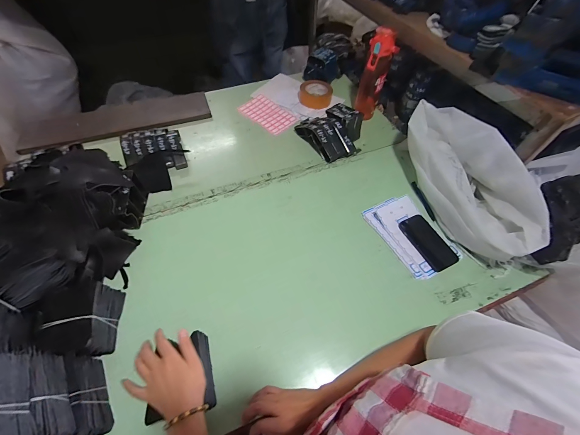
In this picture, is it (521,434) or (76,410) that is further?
(76,410)

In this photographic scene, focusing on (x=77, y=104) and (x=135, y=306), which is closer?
(x=135, y=306)

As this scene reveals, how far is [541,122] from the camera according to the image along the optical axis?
54.3cm

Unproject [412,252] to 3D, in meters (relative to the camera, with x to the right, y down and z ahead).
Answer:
(0.299, 0.085, 0.642)

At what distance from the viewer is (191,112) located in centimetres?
93.5

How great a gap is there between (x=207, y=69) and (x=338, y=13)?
91.4 cm

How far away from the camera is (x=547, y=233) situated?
21.14 inches

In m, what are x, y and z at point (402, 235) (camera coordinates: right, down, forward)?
(0.286, 0.046, 0.668)

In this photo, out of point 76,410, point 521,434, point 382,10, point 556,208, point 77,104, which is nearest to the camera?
point 521,434

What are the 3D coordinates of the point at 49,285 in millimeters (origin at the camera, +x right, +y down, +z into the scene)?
(-447, 127, 488)

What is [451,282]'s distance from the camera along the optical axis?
23.75 inches

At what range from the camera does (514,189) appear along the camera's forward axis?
61.2cm

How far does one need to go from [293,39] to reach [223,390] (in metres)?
1.488

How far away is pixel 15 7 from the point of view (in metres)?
1.103

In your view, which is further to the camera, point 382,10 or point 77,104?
point 77,104

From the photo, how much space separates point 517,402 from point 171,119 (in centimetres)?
104.4

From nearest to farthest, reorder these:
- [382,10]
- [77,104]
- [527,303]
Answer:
[527,303], [382,10], [77,104]

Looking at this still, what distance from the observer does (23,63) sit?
45.49 inches

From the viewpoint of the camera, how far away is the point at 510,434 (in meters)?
0.191

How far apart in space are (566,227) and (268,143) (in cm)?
76.7

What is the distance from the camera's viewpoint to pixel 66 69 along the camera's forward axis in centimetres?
127.4

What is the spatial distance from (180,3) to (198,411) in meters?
1.890

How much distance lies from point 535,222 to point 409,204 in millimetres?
255
